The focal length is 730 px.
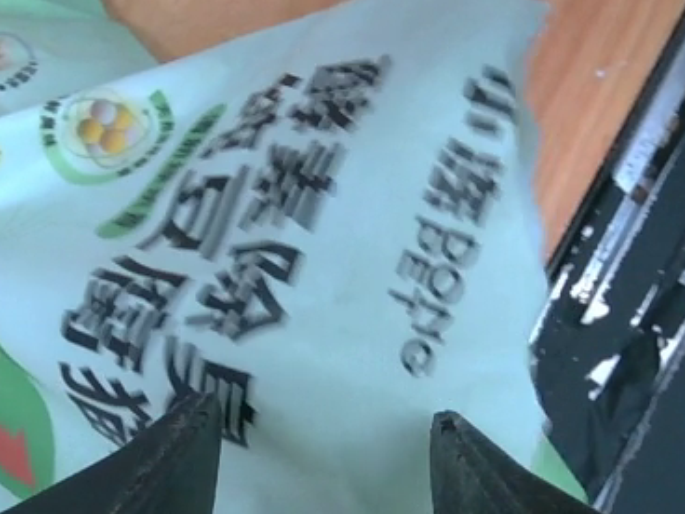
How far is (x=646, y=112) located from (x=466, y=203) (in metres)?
0.207

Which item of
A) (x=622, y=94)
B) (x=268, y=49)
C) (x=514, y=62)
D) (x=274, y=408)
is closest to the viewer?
(x=274, y=408)

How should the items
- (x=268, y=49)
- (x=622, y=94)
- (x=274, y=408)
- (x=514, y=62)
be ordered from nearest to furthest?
(x=274, y=408) → (x=514, y=62) → (x=268, y=49) → (x=622, y=94)

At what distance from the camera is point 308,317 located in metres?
0.153

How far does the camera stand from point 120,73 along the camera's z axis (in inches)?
9.97

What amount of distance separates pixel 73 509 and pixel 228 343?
2.68 inches

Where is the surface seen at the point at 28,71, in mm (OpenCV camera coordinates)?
(-101, -59, 238)

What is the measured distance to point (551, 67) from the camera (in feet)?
1.079

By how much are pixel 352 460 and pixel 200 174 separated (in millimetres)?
84

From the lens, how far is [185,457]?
4.43 inches

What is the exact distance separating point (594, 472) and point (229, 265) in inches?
8.77

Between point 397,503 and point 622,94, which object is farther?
point 622,94

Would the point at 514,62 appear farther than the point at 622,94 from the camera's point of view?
No

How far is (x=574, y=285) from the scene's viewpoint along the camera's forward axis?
1.055 ft

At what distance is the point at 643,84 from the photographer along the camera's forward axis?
331 mm

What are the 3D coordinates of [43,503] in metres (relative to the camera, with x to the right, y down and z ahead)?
(-0.037, 0.030, 0.086)

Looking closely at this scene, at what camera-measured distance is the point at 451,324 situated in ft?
0.515

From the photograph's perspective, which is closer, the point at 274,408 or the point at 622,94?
the point at 274,408

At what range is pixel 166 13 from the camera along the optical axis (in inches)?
12.75

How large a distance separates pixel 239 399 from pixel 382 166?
5.9cm

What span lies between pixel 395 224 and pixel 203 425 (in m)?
0.060

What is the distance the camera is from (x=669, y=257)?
323mm

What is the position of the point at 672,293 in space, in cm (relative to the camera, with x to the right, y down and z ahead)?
(14.5, 1.6, 32.2)
